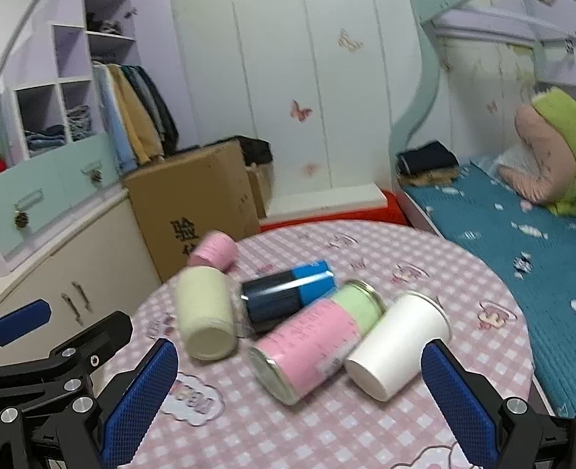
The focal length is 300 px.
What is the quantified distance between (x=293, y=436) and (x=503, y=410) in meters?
0.222

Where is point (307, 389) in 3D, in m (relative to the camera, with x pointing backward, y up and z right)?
(-0.246, -0.138, 0.017)

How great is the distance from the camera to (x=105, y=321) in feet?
0.413

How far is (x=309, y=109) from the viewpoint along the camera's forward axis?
5.413ft

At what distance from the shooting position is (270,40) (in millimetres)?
1482

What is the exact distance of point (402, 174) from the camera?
154.0 centimetres

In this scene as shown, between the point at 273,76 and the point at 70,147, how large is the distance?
1.138 metres

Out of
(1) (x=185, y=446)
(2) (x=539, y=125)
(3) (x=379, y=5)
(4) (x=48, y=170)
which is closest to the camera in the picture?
(1) (x=185, y=446)

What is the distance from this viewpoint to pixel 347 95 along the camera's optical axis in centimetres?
159.8

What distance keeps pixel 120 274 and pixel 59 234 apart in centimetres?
30.5

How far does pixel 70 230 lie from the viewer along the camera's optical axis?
2.816 ft

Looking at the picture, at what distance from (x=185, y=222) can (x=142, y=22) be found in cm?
133.0

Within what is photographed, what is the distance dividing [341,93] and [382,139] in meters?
0.363

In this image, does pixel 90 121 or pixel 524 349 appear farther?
pixel 90 121

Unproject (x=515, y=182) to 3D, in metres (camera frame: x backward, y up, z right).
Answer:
(-1.219, 0.291, 1.151)

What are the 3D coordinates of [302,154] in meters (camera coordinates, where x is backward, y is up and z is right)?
(-1.767, 0.475, 0.084)

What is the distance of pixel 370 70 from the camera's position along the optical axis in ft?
4.981

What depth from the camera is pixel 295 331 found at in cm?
26.3

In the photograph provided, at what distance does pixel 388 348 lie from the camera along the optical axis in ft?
0.775

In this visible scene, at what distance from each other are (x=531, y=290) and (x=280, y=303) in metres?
0.772

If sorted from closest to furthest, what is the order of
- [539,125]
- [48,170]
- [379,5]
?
[48,170] → [539,125] → [379,5]

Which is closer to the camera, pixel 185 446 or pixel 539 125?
pixel 185 446
